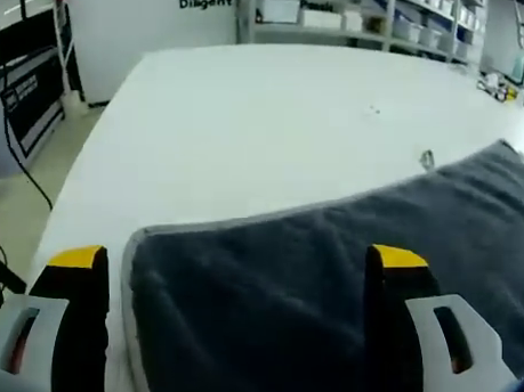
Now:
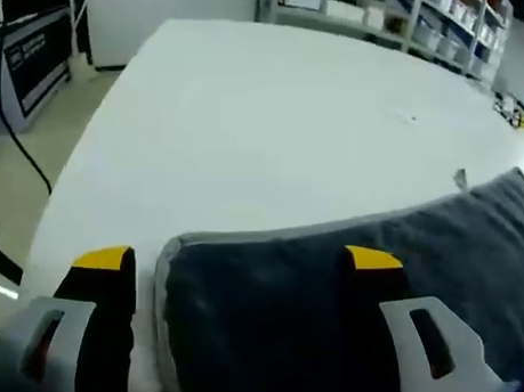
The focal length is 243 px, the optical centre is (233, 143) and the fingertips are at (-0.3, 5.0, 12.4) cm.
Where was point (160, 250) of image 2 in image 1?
[126, 242]
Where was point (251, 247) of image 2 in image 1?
[207, 234]
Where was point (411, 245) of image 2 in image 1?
[359, 228]
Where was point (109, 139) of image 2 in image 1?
[96, 163]
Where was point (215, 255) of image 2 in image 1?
[178, 243]
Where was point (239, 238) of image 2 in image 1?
[199, 227]
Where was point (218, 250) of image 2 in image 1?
[181, 238]
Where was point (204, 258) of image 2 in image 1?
[168, 246]
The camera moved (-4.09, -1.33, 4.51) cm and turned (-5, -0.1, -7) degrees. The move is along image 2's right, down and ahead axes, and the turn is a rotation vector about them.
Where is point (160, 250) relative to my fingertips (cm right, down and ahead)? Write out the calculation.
In image 1: (126, 242)
Lens distortion: significant, but it mostly cancels in the depth
Corrected for the turn = (126, 242) rotated by (5, 0.1, 7) degrees = (120, 205)
Shift in y = 205 − 250 = -45 px
Pixels from centre = 205 − 143 = 62 px
Depth = (focal length × move down − pixels from centre × move ahead) / shift = (243 × (-1.33) − 62 × 4.51) / (-45) = (-323.19 − 279.62) / (-45) = -602.81 / (-45) = 13.4 cm
Right of the camera ≈ -4.5 cm
Down from the camera ≈ 6.6 cm
From the fingertips = (right, down, depth) − fingertips = (-4.5, 6.6, 13.4) − (-0.3, 5.0, 12.4) = (-4.2, 1.6, 1.0) cm
Between the fingers? maybe
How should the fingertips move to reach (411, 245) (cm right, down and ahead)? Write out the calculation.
In image 1: (359, 228)
Lens distortion: too large to triangulate
Depth by eye ≈ 14.5 cm
Right of the camera ≈ 14.5 cm
Down from the camera ≈ 8.3 cm
From the fingertips = (right, down, depth) − fingertips = (14.5, 8.3, 14.5) − (-0.3, 5.0, 12.4) = (14.8, 3.3, 2.1) cm
Between the fingers? no
